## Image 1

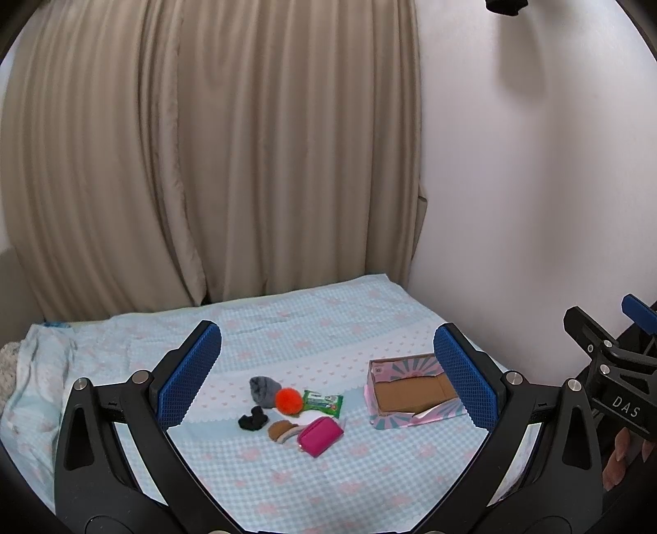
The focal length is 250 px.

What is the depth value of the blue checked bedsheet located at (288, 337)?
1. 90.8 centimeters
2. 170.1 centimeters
1
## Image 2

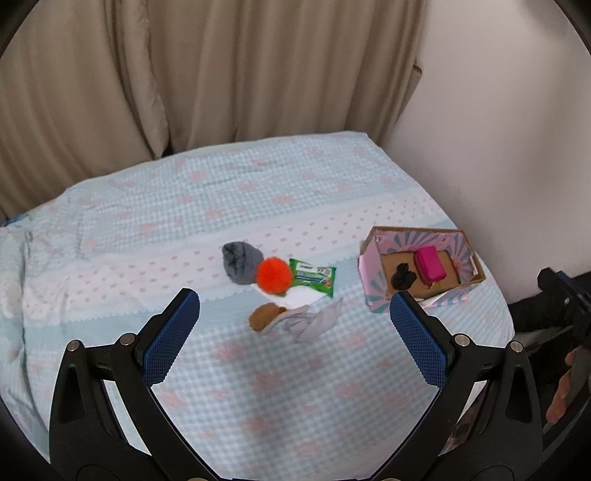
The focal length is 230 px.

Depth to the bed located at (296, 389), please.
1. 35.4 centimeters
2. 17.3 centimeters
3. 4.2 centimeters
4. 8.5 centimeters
1
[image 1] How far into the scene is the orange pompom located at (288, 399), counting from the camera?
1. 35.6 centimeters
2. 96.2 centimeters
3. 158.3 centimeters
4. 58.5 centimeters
4
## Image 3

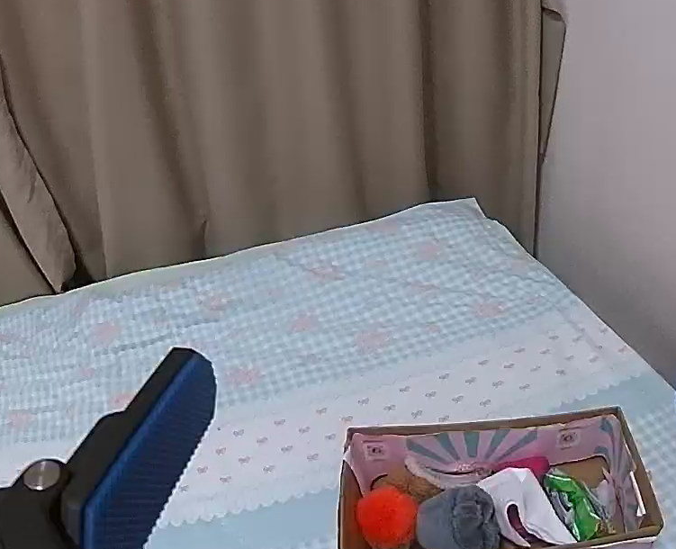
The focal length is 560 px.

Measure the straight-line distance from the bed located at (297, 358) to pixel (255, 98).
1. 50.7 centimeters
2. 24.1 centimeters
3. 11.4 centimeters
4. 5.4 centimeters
1
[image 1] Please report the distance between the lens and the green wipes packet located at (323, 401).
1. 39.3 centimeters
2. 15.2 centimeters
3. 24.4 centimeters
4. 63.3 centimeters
4
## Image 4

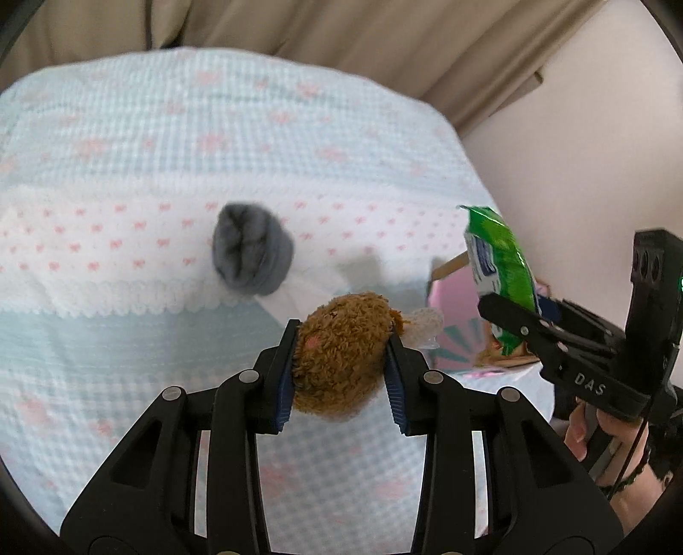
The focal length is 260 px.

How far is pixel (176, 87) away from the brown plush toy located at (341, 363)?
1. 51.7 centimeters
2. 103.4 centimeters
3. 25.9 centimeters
1
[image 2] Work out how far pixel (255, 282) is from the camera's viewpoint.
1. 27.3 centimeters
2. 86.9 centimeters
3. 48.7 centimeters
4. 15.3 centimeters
3
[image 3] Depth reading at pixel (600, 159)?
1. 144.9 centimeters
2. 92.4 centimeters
2
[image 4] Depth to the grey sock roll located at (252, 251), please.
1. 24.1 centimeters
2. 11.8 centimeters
1
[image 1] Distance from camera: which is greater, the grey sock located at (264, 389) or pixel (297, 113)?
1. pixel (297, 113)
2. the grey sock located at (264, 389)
1
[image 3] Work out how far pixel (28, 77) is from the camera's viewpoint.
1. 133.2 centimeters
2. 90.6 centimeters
2
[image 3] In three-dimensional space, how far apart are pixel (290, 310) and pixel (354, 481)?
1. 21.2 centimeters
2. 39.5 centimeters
2
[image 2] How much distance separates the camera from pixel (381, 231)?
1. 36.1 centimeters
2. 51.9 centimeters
2
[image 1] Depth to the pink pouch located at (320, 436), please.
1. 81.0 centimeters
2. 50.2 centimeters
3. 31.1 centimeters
2
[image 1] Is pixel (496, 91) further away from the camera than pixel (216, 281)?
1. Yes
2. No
2
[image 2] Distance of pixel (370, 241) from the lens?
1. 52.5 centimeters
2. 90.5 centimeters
1
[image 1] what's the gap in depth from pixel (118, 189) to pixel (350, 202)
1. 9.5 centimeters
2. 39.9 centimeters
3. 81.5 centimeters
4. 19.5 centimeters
2
